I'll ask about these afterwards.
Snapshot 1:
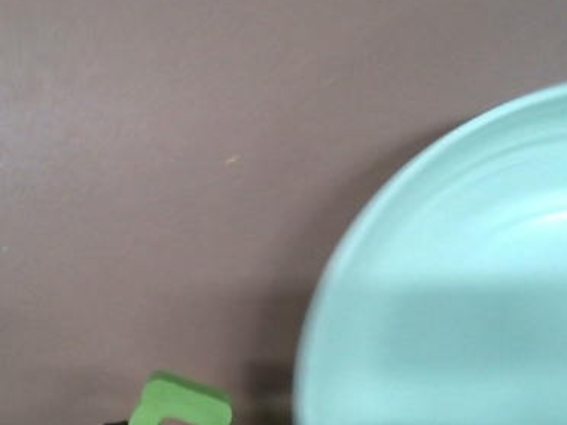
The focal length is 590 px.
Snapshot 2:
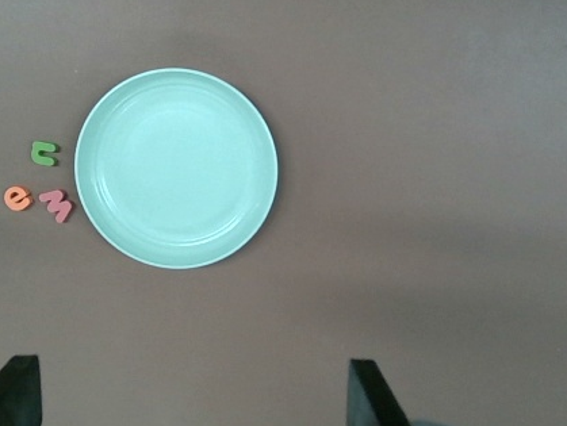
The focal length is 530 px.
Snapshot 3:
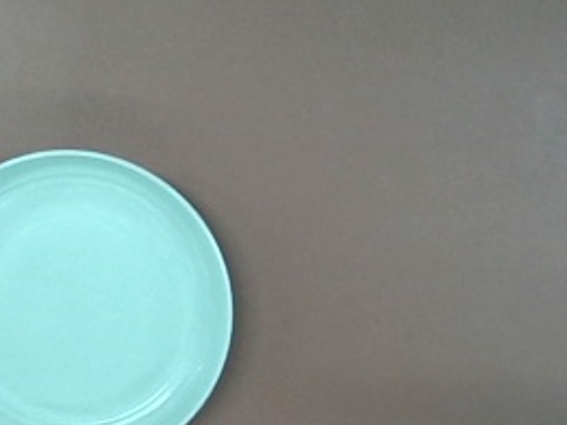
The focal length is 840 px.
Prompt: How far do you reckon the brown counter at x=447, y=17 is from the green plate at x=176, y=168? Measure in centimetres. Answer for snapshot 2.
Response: roughly 30.0 centimeters

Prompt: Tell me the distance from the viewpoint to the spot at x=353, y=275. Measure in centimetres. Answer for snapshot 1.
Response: About 19.8 centimeters from the camera.

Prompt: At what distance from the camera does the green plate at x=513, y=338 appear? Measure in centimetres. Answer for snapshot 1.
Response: Estimated at 21.3 centimeters.

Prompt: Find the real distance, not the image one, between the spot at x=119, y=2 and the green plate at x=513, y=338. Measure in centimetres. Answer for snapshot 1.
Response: About 18.4 centimeters.

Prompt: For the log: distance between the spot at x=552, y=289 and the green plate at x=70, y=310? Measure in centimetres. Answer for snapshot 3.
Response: I'd say 30.3 centimeters.

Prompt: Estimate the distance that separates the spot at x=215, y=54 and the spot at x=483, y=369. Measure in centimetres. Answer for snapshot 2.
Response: It comes to 43.7 centimeters.

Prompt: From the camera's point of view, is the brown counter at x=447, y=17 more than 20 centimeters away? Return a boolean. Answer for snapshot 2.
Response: True

